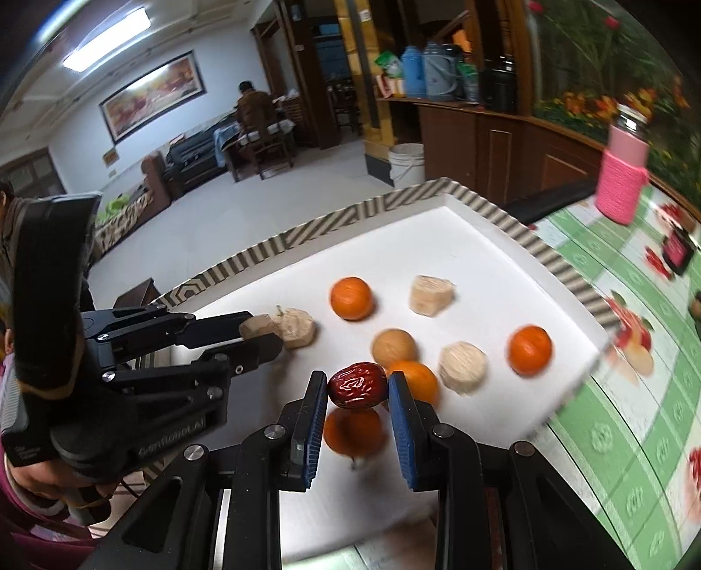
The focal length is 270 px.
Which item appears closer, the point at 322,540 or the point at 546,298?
the point at 322,540

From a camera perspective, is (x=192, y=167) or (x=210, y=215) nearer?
(x=210, y=215)

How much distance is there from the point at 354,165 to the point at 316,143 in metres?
1.11

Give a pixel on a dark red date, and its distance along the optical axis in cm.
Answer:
(357,385), 11.4 cm

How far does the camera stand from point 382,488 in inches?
4.92

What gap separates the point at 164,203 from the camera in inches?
124.68

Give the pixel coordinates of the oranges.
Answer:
(414,380)

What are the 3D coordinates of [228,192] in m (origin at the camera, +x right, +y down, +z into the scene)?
(-1.482, -1.429, 2.750)

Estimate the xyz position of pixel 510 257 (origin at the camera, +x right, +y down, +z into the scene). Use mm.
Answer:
(142, -50, 211)

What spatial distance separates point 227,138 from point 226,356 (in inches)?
141.14

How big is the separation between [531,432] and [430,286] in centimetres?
12.3

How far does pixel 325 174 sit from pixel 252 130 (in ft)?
3.50

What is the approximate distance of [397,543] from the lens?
0.11 meters

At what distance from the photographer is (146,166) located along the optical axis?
2686 mm

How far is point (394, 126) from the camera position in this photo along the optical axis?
1586mm

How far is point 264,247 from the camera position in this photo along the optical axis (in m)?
0.22

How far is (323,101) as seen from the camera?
269.5cm

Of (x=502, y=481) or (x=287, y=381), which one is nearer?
(x=502, y=481)

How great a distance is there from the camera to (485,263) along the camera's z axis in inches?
8.49
